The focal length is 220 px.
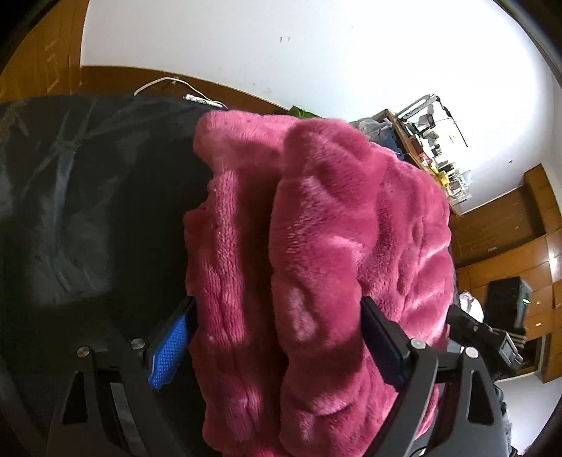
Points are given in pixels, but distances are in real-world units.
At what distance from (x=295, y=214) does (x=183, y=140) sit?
18.0 centimetres

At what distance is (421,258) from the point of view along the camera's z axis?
0.456 ft

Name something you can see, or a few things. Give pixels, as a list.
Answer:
- black sheet (87,196)
- folded pink fleece garment (326,246)

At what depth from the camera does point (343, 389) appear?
3.25 inches

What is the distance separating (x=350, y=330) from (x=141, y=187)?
0.196m

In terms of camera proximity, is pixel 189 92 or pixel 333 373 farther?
pixel 189 92

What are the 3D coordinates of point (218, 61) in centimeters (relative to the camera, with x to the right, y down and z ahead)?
(-36.2, -105.5, 94.6)

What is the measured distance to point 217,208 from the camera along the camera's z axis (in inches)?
4.41

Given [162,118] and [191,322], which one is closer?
[191,322]

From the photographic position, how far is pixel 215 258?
10.8 cm

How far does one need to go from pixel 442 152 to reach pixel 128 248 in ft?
8.064

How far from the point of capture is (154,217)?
0.165 meters

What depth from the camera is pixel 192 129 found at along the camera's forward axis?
0.209 m

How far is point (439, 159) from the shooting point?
1.682m

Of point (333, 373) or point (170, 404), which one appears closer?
point (333, 373)

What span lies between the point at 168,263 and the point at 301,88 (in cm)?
144.9

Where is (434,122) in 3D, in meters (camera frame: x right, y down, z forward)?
(1.281, -0.940, 1.244)

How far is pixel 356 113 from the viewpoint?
53.27 inches
